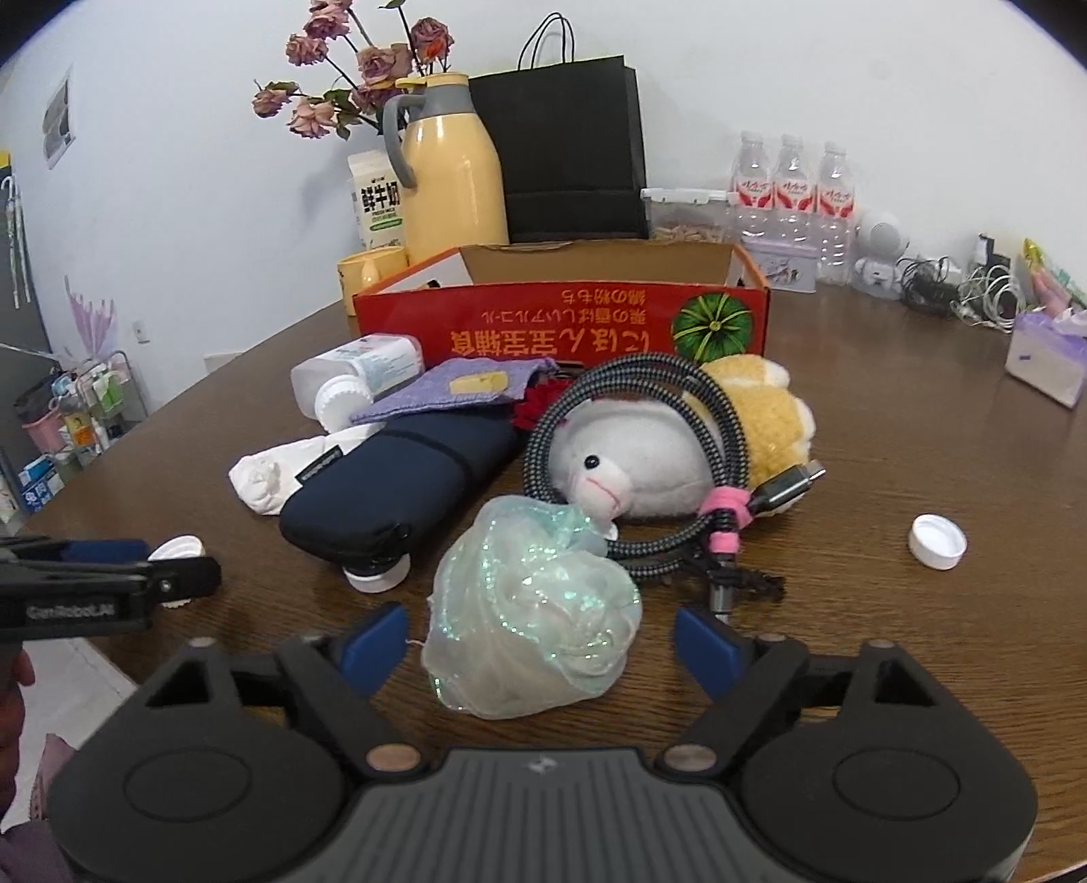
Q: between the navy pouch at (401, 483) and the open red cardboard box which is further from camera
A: the open red cardboard box
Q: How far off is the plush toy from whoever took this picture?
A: 204 millimetres
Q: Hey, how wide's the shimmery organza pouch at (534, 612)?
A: 62 millimetres
